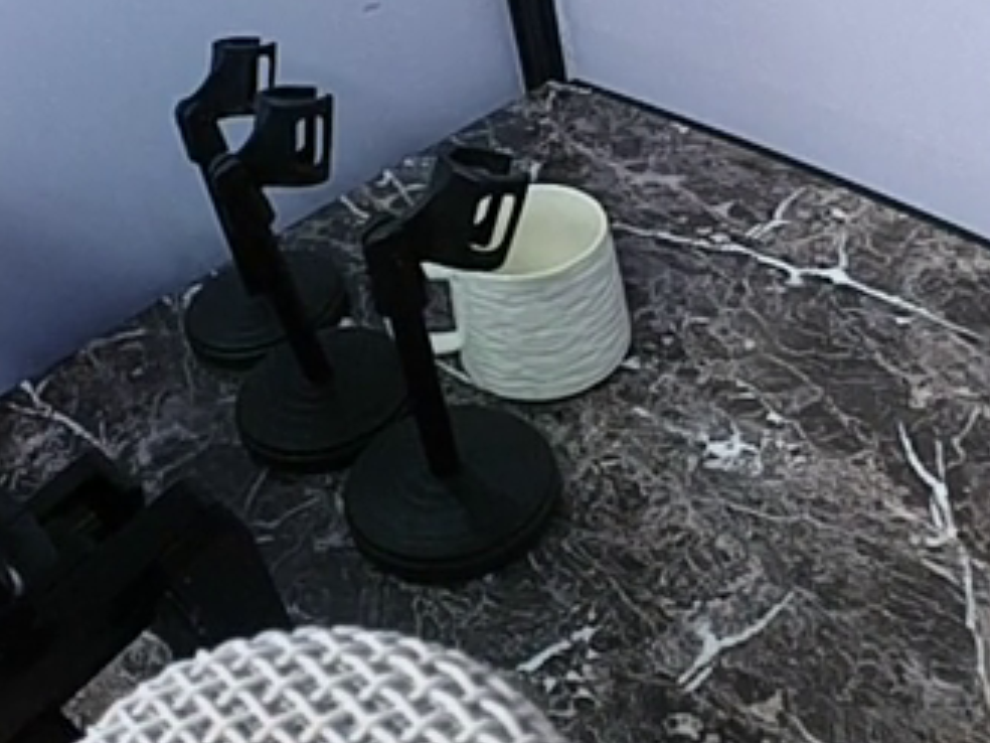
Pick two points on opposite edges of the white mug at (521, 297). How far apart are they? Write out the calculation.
Actual size ≈ 9.2 cm
Endpoints: (454, 312), (619, 276)
Apparent size = √((619 - 454)² + (312 - 276)²) = 169 px
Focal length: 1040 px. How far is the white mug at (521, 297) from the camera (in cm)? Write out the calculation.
Distance from the camera = focal length × actual size / apparent size = 1040 × 9.2 / 169 = 56.6 cm
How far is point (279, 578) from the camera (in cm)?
51.8
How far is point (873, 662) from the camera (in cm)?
39.4
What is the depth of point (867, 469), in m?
0.475
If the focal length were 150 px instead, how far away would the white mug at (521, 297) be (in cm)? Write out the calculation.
Distance from the camera = focal length × actual size / apparent size = 150 × 9.2 / 169 = 8.2 cm
